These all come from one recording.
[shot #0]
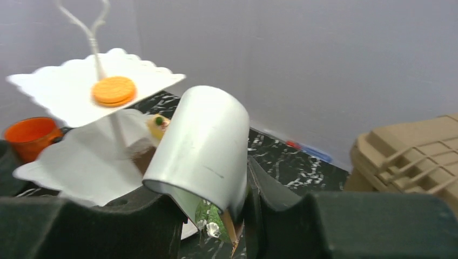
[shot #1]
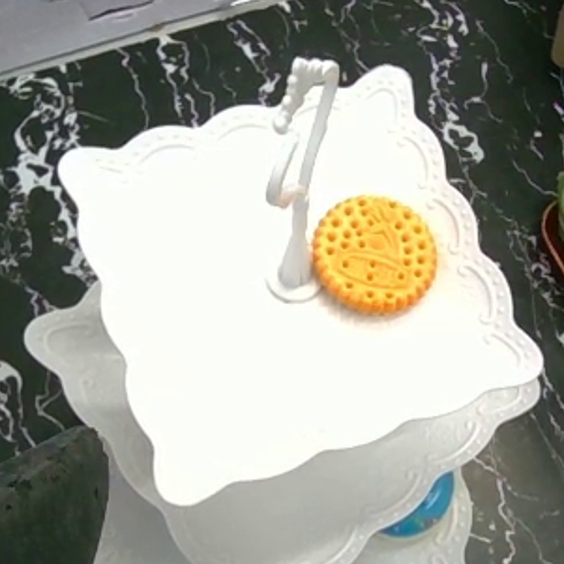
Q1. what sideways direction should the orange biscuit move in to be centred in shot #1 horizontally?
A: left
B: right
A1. A

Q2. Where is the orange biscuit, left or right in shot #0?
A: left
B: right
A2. A

